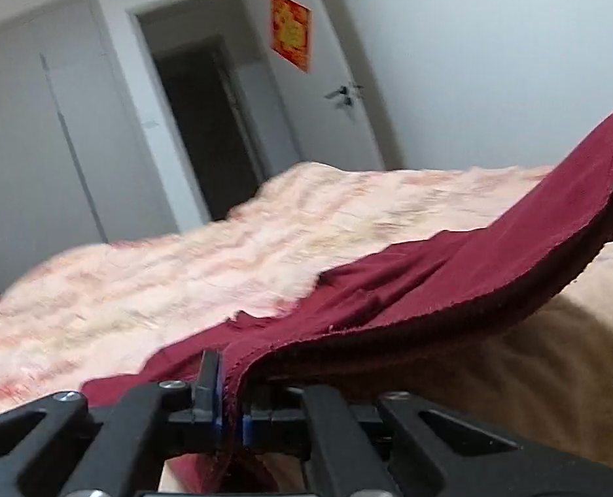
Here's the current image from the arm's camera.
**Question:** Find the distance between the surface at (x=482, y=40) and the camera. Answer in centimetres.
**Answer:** 199.3cm

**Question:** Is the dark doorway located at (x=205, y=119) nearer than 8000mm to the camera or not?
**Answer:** yes

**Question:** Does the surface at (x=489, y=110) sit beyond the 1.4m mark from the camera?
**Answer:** yes

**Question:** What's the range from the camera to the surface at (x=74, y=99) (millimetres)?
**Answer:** 2851mm

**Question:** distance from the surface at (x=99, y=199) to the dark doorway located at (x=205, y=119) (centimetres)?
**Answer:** 203.0cm

